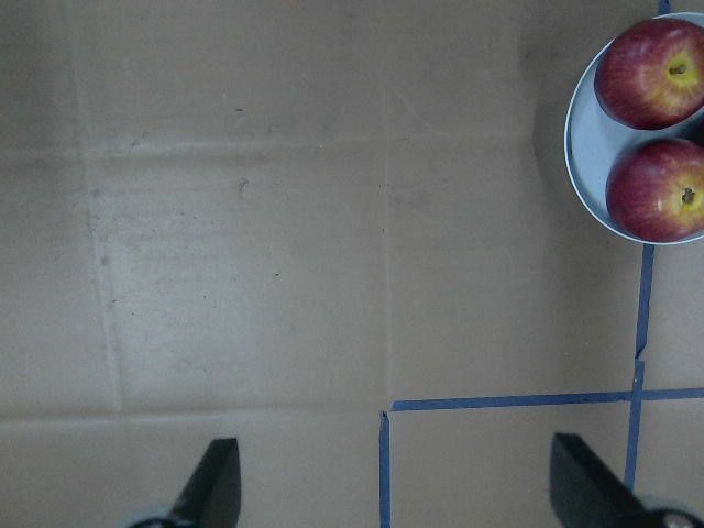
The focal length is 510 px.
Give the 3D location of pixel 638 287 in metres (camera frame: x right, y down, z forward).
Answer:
(0.251, 0.024, 0.455)

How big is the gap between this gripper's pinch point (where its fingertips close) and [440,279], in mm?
299

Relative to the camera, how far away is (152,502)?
481mm

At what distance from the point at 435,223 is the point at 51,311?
0.344 meters

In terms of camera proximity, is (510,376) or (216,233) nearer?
(216,233)

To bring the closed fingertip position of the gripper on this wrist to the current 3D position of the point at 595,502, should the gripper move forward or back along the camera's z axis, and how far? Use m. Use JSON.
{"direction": "back", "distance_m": 0.042}

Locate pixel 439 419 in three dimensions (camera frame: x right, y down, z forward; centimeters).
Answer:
(7.5, 14.8, 47.3)

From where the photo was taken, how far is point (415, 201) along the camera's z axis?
436 mm

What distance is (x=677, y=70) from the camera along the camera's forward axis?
1.161 ft

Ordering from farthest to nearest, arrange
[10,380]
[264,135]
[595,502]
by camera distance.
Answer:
1. [10,380]
2. [264,135]
3. [595,502]

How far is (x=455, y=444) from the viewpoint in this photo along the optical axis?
0.478 metres

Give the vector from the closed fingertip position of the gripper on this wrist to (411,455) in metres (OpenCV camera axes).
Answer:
(0.039, 0.124, 0.319)

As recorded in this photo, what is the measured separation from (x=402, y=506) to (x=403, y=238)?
26.0 centimetres

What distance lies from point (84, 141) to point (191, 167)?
0.295 ft

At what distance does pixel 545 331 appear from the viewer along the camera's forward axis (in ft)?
1.509

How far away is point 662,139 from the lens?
1.286 ft

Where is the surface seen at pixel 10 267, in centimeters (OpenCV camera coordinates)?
(-30.0, 0.6, 43.6)

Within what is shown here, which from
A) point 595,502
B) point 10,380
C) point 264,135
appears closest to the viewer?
point 595,502

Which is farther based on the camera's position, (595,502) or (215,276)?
(215,276)

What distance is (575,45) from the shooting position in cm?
41.6

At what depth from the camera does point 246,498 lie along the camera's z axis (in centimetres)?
48.3

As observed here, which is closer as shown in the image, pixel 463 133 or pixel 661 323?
pixel 463 133

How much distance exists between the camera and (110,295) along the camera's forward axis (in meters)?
0.443

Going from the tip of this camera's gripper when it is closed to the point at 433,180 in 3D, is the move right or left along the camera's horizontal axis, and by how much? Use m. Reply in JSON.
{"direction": "right", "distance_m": 0.053}

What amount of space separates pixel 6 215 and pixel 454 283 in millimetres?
389

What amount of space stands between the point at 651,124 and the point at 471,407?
0.280 metres

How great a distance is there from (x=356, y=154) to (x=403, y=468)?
294 millimetres
